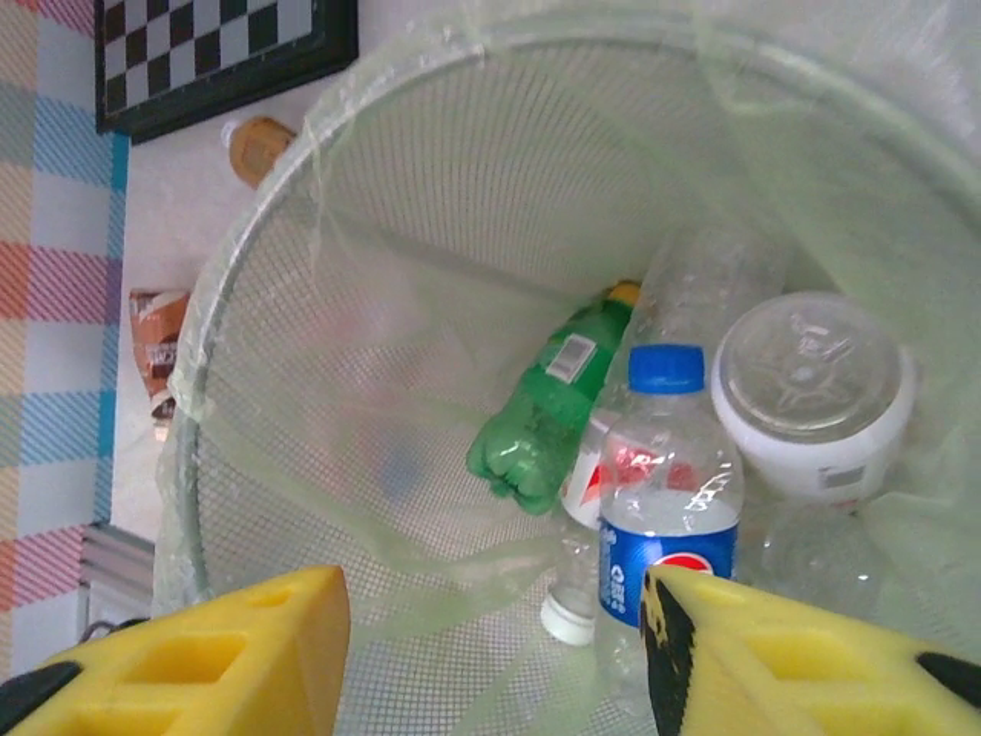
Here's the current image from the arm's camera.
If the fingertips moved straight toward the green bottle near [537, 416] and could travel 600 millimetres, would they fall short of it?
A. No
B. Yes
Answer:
A.
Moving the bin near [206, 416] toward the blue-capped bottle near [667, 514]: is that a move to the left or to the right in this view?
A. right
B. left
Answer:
A.
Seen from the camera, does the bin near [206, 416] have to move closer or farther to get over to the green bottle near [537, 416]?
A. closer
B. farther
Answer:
B.
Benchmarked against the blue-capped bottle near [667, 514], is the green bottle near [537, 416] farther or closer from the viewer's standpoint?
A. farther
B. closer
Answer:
A.
